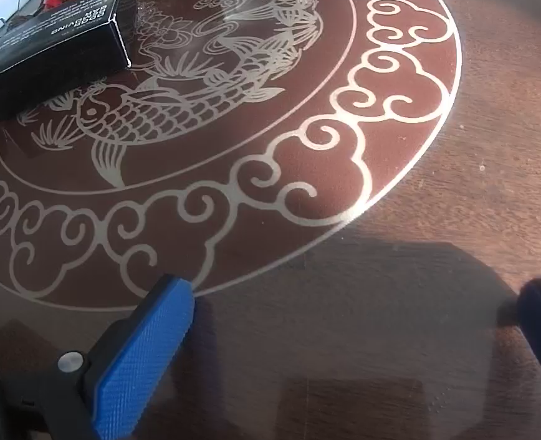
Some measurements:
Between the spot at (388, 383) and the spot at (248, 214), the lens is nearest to the spot at (388, 383).
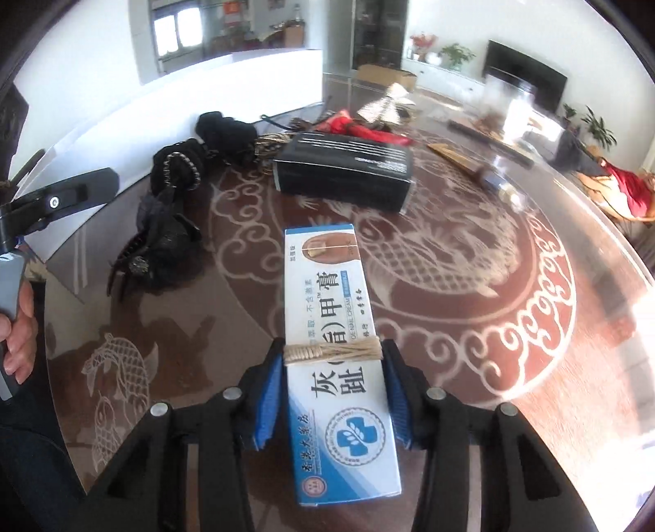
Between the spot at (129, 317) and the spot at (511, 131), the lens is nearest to the spot at (129, 317).
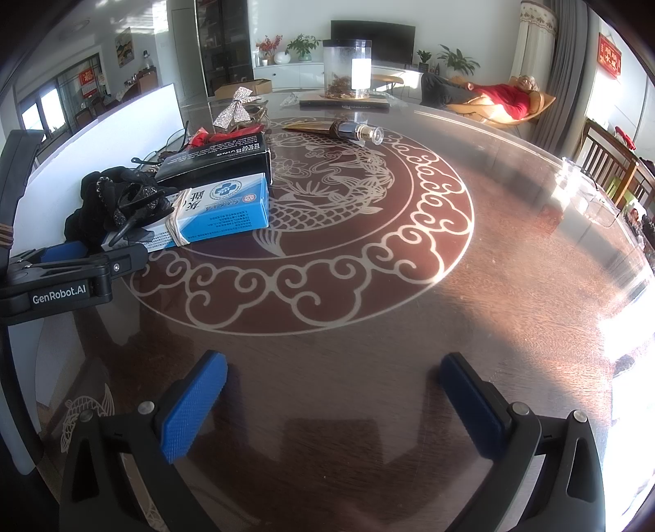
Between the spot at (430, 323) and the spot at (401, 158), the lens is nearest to the spot at (430, 323).
